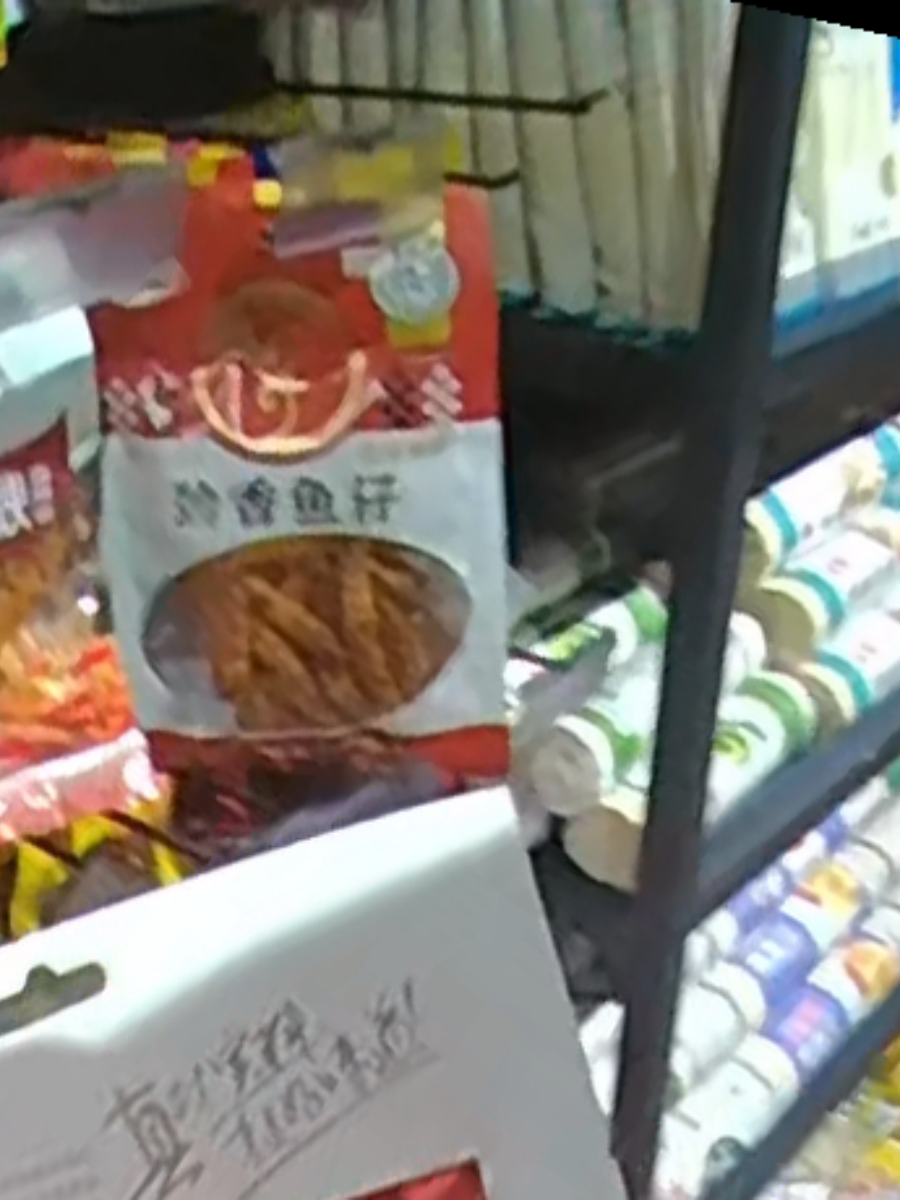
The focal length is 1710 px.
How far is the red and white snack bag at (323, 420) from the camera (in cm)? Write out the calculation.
Opposite edges: (287, 145), (311, 759)
Actual size ≈ 27.8 cm
Size in pixels = √((311 - 287)² + (759 - 145)²) = 614 px
Distance = focal length · actual size / size in pixels = 1710 · 27.8 / 614 = 77.4 cm
